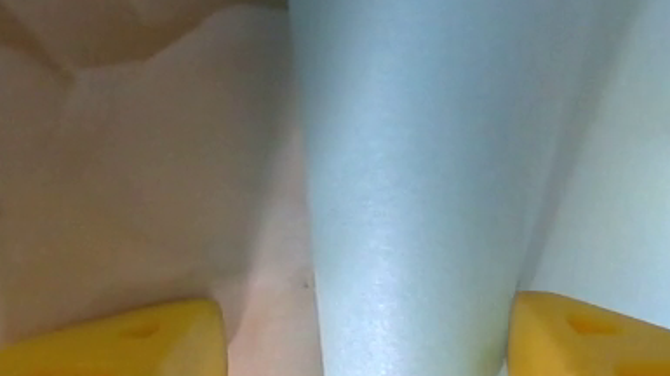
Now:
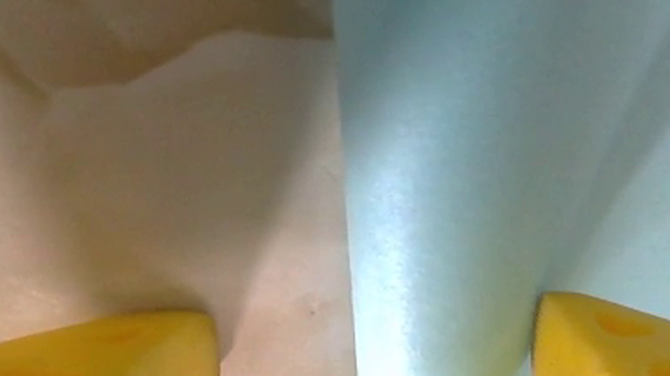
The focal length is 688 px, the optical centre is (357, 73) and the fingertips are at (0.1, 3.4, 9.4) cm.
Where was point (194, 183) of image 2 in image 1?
[200, 162]
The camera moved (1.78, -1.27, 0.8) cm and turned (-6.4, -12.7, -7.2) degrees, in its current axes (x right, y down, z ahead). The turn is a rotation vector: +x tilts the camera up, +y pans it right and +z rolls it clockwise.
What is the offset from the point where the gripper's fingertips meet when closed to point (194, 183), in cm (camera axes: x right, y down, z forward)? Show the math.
Match in image 1: (200, 162)
Lens distortion: small
Without the rotation = (200, 162) rotated by (6.4, 12.7, 7.2) degrees = (351, 73)
Disparity in x = 351 - 194 = 157 px
Pixels from centre = 351 - 357 = -6 px
Depth = (focal length * move right - pixels from centre * move ahead) / disparity = (688 * 1.78 - (-6) * 0.8) / 157 = (1224.64 - (-4.8)) / 157 = 1229.44 / 157 = 7.8 cm
Right of the camera = (x - centre x) * depth / focal length = (194 - 357) * 7.8 / 688 = -1.8 cm
Down from the camera = (y - centre y) * depth / focal length = (183 - 73) * 7.8 / 688 = 1.2 cm
Offset = (right, down, depth) - fingertips = (-1.8, 1.2, 7.8) - (0.1, 3.4, 9.4) = (-1.9, -2.2, -1.6) cm
Would closing now pinch that exact spot? no
